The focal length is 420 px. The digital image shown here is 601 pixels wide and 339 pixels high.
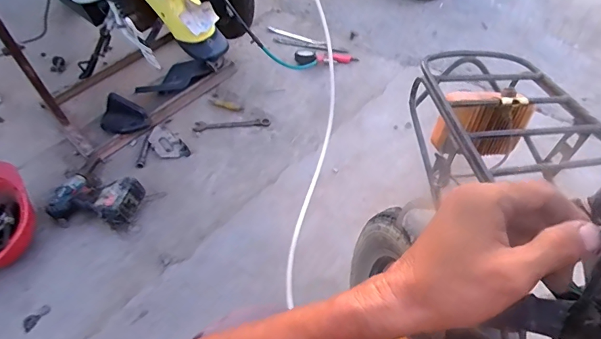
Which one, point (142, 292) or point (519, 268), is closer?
point (519, 268)

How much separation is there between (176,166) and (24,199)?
1.269 feet

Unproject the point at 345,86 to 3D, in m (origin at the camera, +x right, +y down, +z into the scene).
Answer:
(0.154, -0.281, 1.419)

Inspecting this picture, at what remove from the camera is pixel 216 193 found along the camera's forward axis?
3.865 ft

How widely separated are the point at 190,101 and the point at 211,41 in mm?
463

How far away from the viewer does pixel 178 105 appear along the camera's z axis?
140.8 cm

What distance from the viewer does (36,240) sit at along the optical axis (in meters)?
1.110

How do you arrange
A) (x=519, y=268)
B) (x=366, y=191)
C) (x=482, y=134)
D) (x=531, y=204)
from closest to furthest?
1. (x=519, y=268)
2. (x=531, y=204)
3. (x=482, y=134)
4. (x=366, y=191)

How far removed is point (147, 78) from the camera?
1.553 m

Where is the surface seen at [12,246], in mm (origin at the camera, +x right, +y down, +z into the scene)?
(-680, 182, 992)

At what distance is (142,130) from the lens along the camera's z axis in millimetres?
1323

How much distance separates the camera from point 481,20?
5.386 feet

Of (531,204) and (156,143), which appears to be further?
(156,143)

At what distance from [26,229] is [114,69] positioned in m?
0.775

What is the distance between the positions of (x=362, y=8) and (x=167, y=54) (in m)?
0.804

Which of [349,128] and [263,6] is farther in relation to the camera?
[263,6]

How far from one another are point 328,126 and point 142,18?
60.8 cm

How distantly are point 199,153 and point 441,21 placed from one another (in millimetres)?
1095

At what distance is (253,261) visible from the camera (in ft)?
3.307

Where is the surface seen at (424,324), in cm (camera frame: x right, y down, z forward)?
(7.8, 9.7, 26.1)

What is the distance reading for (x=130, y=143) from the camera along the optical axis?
1.307 metres

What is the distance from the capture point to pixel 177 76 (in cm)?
150.9

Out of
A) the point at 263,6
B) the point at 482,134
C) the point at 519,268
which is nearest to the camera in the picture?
the point at 519,268
